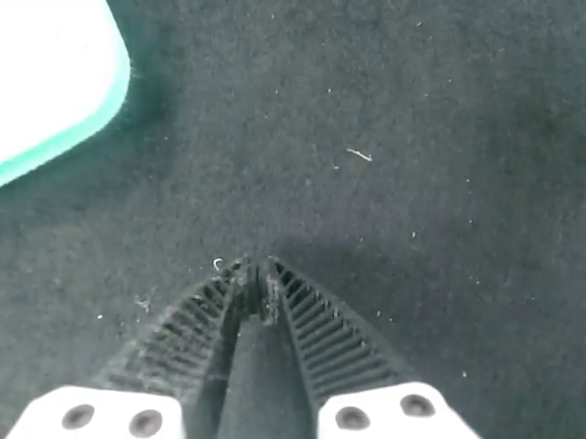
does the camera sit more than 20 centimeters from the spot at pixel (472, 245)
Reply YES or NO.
NO
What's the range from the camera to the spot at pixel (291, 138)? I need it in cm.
15.5
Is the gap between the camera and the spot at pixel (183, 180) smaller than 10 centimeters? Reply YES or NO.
NO
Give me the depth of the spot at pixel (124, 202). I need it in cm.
14.9
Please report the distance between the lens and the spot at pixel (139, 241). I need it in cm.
14.9
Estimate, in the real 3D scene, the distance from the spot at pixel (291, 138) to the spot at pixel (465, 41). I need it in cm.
7.9
